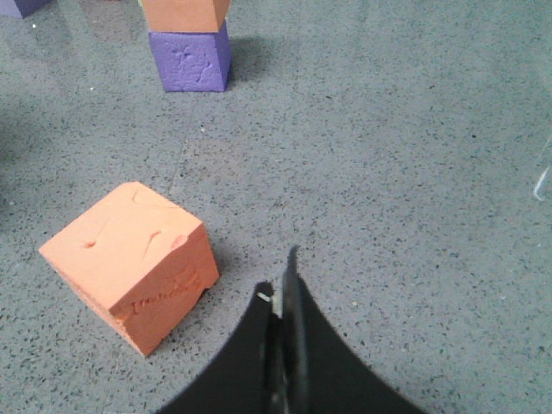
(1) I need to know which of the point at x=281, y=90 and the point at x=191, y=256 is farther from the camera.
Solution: The point at x=281, y=90
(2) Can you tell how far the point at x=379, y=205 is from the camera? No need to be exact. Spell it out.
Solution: Thirty centimetres
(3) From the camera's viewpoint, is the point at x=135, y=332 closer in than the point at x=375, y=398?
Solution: No
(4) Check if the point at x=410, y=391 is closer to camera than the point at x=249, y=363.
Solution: No
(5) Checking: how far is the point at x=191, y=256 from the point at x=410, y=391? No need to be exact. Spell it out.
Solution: Thirteen centimetres
